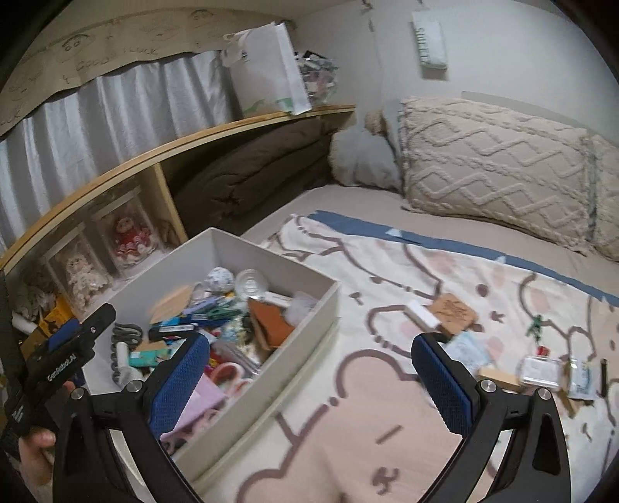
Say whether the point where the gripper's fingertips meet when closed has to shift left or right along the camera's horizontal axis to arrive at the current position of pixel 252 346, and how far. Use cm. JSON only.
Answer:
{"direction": "left", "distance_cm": 7.5}

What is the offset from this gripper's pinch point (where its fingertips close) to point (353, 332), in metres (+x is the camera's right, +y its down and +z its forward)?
(0.063, 0.062, 0.219)

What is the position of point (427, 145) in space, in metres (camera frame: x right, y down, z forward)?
(0.331, -0.346, 0.564)

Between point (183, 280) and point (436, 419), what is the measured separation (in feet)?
1.429

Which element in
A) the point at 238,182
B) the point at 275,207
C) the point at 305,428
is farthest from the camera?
the point at 275,207

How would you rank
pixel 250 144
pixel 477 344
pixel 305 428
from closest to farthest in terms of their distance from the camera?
1. pixel 305 428
2. pixel 477 344
3. pixel 250 144

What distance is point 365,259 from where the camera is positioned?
472 millimetres

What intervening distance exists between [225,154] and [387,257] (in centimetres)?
53.4

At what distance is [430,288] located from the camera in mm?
384

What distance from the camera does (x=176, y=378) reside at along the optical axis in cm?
7.2

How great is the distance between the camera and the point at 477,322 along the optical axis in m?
0.302

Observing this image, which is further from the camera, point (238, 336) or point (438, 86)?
point (438, 86)

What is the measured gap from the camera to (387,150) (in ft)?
2.340

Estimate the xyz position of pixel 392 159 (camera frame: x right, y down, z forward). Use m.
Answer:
(0.269, -0.357, 0.713)

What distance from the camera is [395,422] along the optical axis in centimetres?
22.3

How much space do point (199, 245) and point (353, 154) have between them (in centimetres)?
60.2

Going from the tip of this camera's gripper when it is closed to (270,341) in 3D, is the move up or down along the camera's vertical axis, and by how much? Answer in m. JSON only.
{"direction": "down", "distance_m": 0.041}

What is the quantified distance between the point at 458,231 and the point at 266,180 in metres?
0.542

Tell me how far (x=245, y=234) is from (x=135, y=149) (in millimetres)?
517

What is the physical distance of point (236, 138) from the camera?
647mm

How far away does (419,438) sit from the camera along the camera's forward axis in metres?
0.198

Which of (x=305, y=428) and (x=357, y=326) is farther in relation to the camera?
(x=357, y=326)

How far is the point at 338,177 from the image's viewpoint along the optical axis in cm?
83.4

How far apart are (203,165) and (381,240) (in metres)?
0.577

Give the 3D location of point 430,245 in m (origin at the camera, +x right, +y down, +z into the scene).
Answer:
(0.244, -0.043, 0.445)

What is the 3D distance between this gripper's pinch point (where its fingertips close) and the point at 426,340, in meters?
0.061
